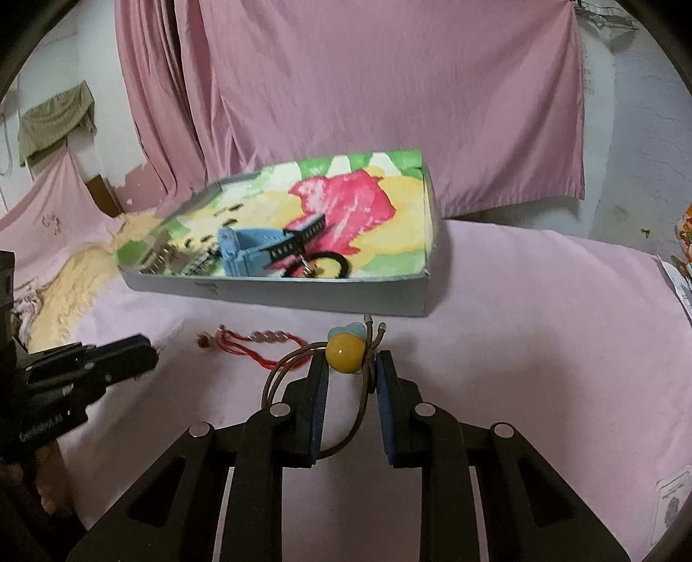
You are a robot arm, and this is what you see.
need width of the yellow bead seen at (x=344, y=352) 1.6 centimeters
